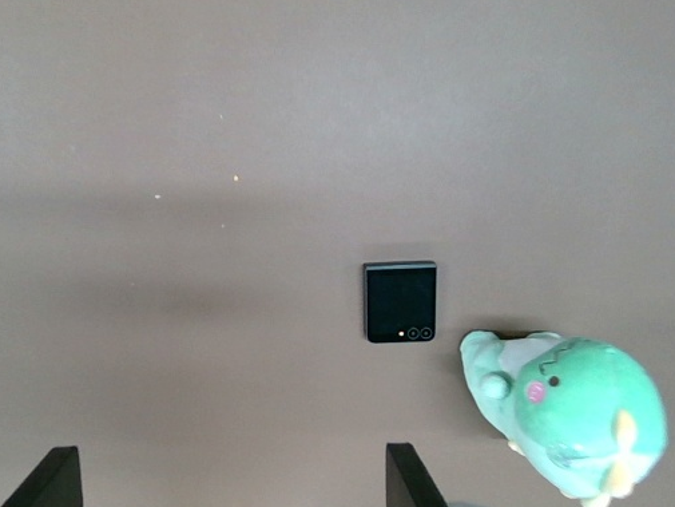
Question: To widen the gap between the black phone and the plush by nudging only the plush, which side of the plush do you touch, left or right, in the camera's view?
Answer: left

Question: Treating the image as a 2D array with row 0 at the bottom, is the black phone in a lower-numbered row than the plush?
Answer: no

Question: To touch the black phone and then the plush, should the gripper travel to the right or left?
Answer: right

